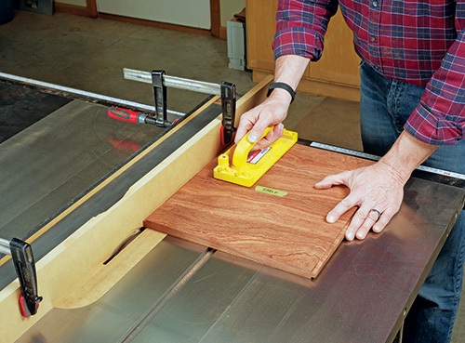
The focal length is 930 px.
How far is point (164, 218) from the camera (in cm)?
164.4
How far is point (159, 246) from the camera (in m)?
1.61
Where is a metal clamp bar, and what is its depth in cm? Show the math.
Pixel: (174, 82)
Edge pixels: (123, 72), (220, 90)
Size in pixels = √((220 - 123)² + (90 - 72)²) = 99 px
Physical size ≈ 19.8 cm
Distance from the camera = focal length · physical size / size in pixels = 930 · 19.8 / 99 = 186.0 cm
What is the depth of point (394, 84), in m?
1.83
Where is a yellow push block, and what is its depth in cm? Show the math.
Pixel: (252, 161)
Edge pixels: (214, 177), (297, 137)
Size in pixels = √((297 - 214)² + (177 - 137)²) = 92 px
Physical size ≈ 17.3 cm
Distance from the camera = focal length · physical size / size in pixels = 930 · 17.3 / 92 = 174.9 cm
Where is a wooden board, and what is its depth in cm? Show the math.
Pixel: (263, 212)
Edge pixels: (144, 223), (352, 210)
Size in pixels = √((352 - 144)² + (223 - 210)²) = 208 px
Physical size ≈ 37.0 cm
Distance from the camera = focal length · physical size / size in pixels = 930 · 37.0 / 208 = 165.4 cm
